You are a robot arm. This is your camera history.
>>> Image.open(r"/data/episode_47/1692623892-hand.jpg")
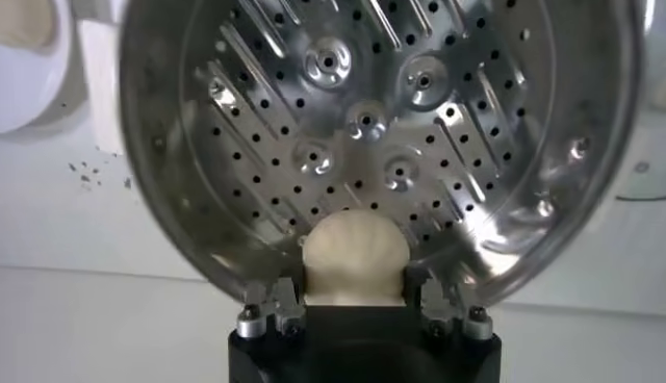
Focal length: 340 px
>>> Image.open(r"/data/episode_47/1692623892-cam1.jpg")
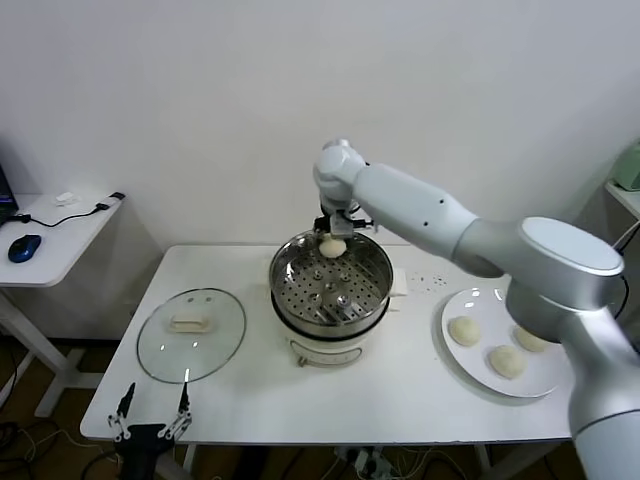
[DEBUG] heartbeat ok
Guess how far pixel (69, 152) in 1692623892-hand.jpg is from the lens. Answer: About 43.0 cm.
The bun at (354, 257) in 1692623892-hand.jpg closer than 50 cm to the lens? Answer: Yes.
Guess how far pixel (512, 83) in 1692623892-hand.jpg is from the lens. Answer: About 25.7 cm.
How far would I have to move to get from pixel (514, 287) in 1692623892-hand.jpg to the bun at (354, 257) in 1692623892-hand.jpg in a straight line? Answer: About 12.4 cm.
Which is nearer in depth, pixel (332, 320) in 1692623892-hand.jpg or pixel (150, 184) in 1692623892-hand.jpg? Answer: Pixel (332, 320) in 1692623892-hand.jpg.
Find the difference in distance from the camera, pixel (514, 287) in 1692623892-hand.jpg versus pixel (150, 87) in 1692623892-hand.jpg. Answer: About 4.0 cm.
